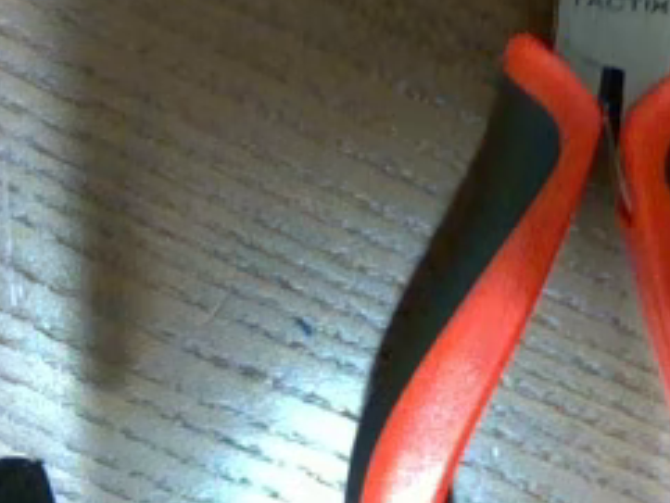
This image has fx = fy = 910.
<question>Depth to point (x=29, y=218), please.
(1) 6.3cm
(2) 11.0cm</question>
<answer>(2)</answer>
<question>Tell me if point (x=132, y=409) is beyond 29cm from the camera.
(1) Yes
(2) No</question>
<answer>(2)</answer>
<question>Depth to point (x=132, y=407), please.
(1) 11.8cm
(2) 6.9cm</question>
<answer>(1)</answer>
